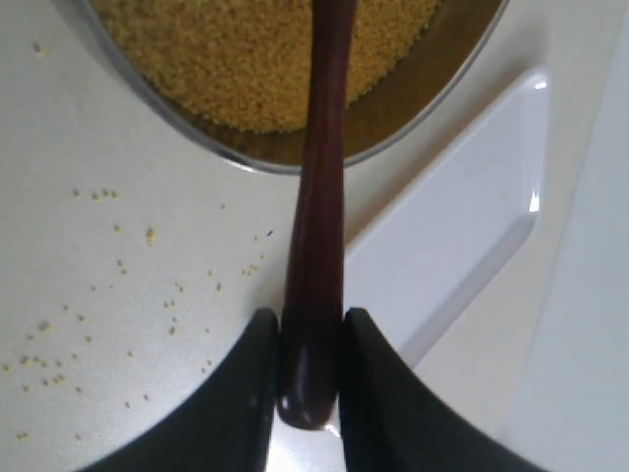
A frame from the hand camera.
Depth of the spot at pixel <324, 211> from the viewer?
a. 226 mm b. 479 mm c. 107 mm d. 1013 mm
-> c
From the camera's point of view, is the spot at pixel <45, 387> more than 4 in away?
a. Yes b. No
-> a
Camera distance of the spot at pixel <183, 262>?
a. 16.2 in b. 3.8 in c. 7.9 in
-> c
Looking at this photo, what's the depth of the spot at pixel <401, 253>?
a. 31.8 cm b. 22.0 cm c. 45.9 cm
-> a
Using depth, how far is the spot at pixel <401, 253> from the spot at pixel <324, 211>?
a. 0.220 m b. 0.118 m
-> a
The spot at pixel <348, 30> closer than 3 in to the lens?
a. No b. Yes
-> a
